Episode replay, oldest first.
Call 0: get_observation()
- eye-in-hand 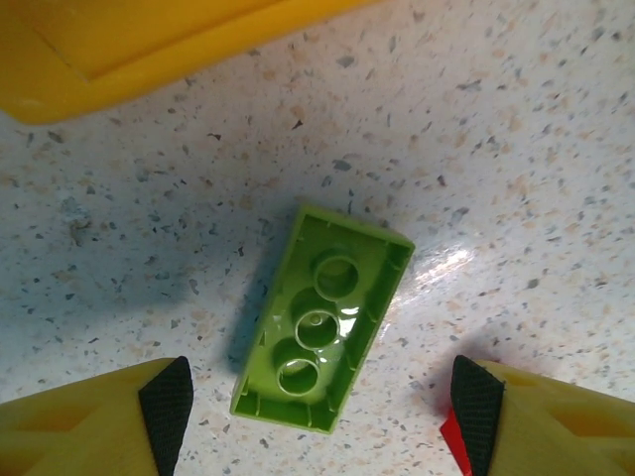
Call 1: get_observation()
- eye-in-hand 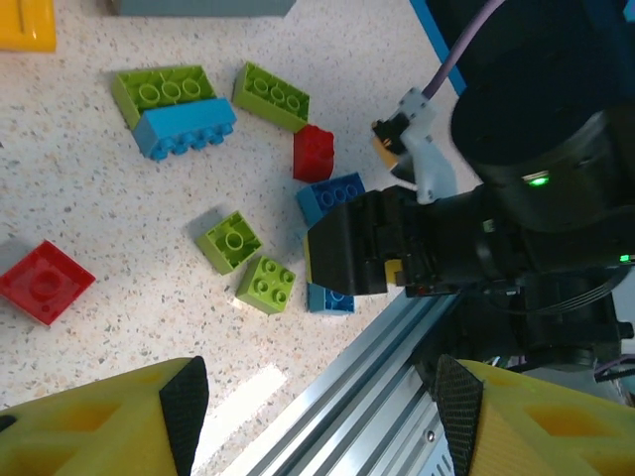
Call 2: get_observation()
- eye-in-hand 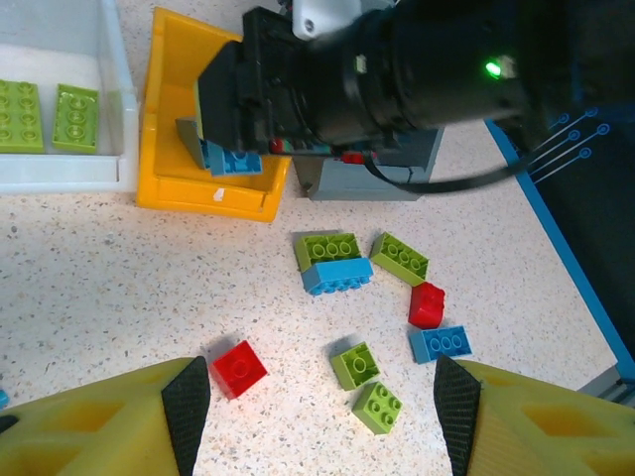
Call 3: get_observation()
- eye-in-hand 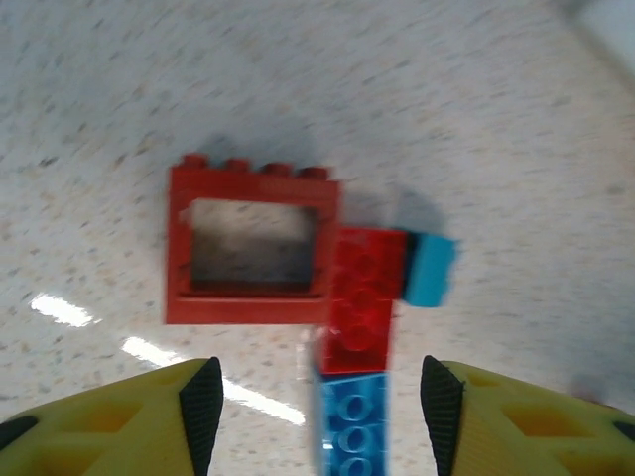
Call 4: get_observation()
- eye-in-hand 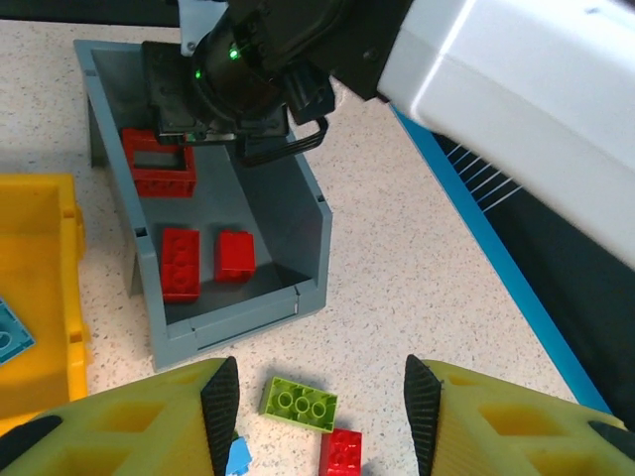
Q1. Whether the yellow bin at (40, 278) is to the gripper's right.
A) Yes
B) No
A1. B)

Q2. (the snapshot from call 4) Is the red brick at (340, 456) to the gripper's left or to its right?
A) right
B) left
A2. A)

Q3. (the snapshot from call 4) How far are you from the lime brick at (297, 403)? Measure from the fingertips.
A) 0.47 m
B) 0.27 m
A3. B)

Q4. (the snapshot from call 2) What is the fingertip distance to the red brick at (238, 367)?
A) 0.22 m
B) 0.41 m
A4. A)

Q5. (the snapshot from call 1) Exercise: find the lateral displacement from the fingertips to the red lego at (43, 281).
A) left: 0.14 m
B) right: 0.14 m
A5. A)

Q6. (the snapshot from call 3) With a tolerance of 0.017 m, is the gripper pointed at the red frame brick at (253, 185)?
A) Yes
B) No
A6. B)

